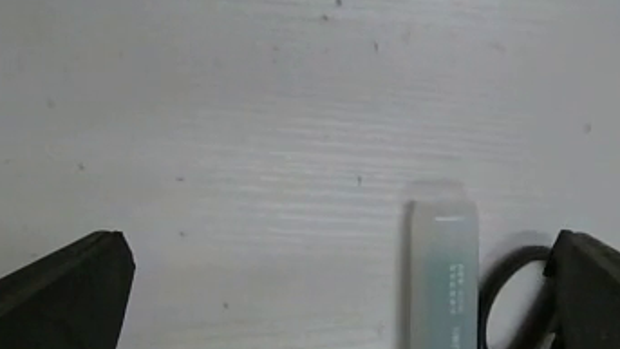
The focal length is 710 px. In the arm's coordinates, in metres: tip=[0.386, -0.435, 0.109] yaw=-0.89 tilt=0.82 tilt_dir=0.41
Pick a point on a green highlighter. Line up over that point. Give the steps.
Green highlighter: at (445, 226)
Going straight down, the gripper lands at: (278, 192)
Gap right in the image ≈ 0.056 m
Gap up in the image ≈ -0.013 m
Image right, in the arm's axes = (cos(yaw), sin(yaw)) = (cos(-0.89), sin(-0.89)) = (0.629, -0.777)
Image up, in the arm's axes = (-sin(yaw), cos(yaw)) = (0.777, 0.629)
Move = gap right × image right + gap up × image up = 0.056 × (0.629, -0.777) + (-0.013) × (0.777, 0.629) = (0.025, -0.052) m
Goal = tip + move = (0.386, -0.435) + (0.025, -0.052) = (0.411, -0.487) m
Distance to move = √(0.025² + (-0.052)²) = 0.058 m
Already lined up (within 0.02 m)? 0.058 ≥ 0.02, so no
